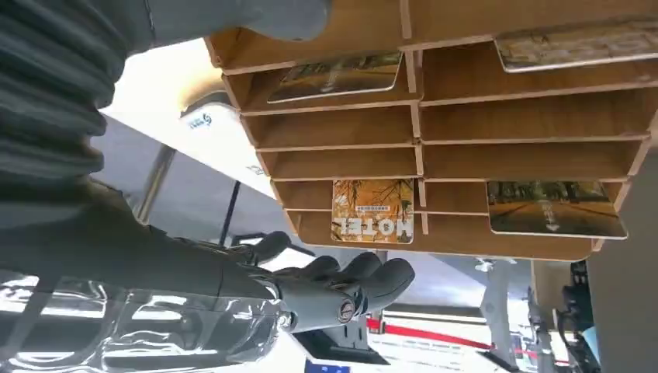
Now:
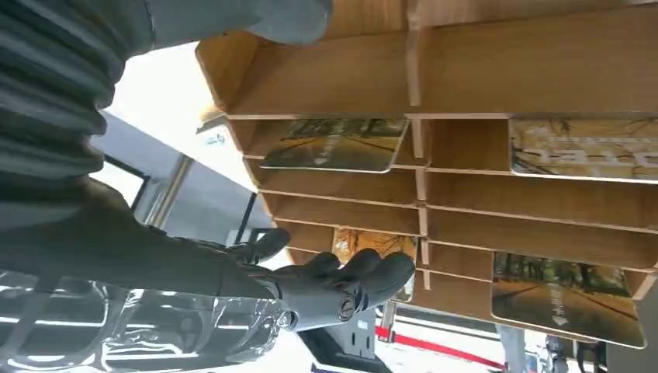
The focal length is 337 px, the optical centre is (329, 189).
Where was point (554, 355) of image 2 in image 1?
[537, 327]
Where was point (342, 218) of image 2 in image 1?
[341, 169]
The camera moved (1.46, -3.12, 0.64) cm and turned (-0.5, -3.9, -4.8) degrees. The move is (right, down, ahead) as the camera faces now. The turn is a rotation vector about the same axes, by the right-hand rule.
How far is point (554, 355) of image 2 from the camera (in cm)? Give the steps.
Same point in image 1: (537, 327)
Lens distortion: small
With the camera's turn undone = (537, 327) rotated by (0.5, 3.9, 4.8) degrees = (556, 348)
Parallax in y = 348 − 355 = -7 px, too small to triangulate
Estimated depth ≈ 172.7 cm
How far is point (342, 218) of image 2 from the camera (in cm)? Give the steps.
Same point in image 1: (341, 169)
Lens distortion: small
With the camera's turn undone = (341, 169) rotated by (0.5, 3.9, 4.8) degrees = (366, 168)
Parallax in y = 168 − 218 = -50 px
Pixels from centre = 168 − 189 = -21 px
Depth = (focal length × move down − pixels from centre × move ahead) / parallax = (337 × (-3.12) − (-21) × 0.64) / (-50) = (-1051.44 − (-13.44)) / (-50) = -1038 / (-50) = 20.8 cm
